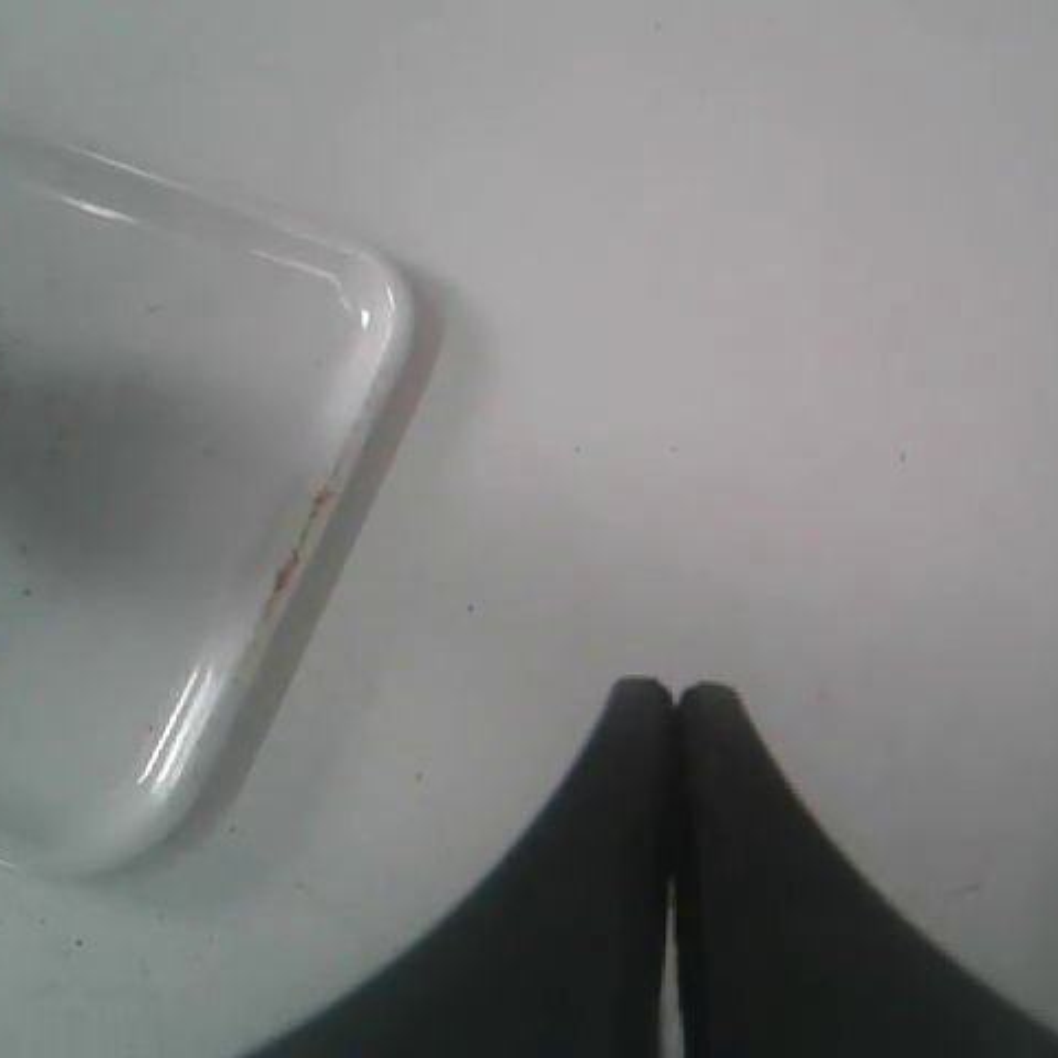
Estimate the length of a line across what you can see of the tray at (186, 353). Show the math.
True size ≈ 18.4 cm
Edges: (191, 190), (191, 803)
Apparent size = 803 - 190 = 613 px
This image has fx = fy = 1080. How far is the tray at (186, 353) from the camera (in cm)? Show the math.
Depth = focal length · true size / apparent size = 1080 · 18.4 / 613 = 32.4 cm
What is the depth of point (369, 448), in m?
0.324
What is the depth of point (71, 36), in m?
0.360
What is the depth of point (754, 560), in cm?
32.7
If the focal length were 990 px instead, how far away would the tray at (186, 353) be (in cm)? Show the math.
Depth = focal length · true size / apparent size = 990 · 18.4 / 613 = 29.7 cm
